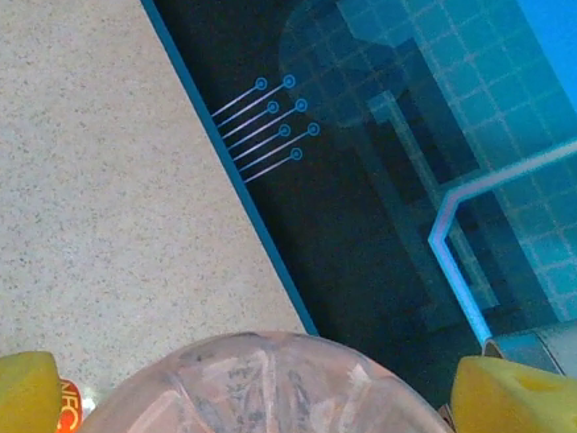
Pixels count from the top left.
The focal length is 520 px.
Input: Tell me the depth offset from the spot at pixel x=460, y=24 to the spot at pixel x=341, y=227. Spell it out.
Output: thirteen centimetres
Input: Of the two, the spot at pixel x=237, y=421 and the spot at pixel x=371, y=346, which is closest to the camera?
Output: the spot at pixel x=237, y=421
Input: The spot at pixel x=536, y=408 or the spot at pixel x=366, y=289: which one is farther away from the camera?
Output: the spot at pixel x=366, y=289
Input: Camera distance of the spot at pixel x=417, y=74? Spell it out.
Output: sixty-two centimetres
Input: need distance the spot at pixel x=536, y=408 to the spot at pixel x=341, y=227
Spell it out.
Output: sixty-four centimetres
